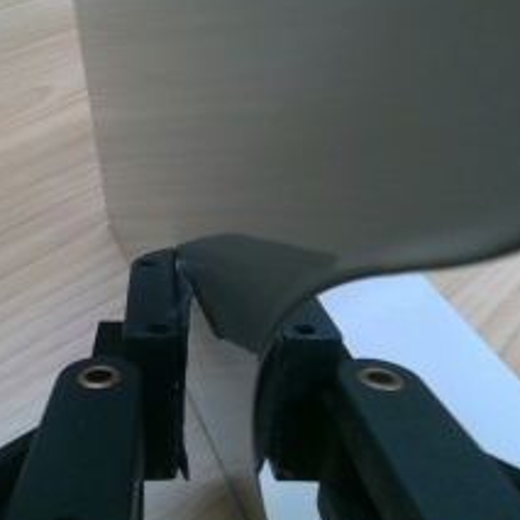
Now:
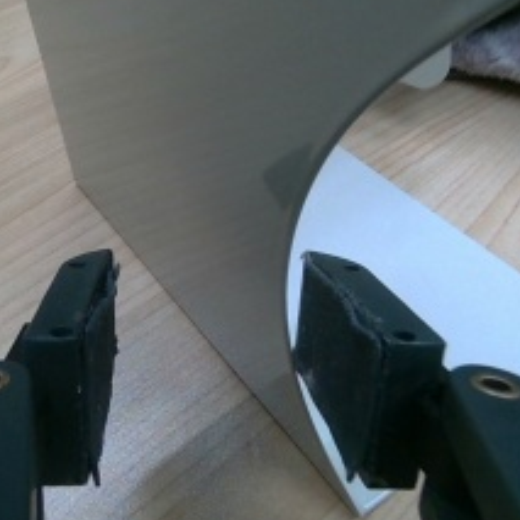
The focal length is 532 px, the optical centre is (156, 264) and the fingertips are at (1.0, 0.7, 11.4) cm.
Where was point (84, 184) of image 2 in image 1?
[116, 225]
